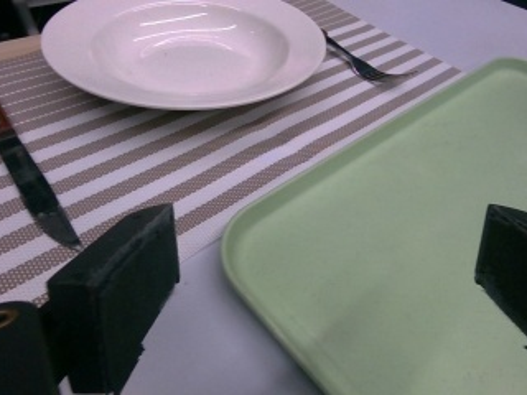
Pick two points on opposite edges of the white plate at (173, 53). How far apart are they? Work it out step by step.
Physical size ≈ 19.3 cm
Edge pixels: (45, 55), (323, 55)
Apparent size = 323 - 45 = 278 px
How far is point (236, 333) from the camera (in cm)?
16.2
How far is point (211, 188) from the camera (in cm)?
21.9
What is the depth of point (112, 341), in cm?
6.2
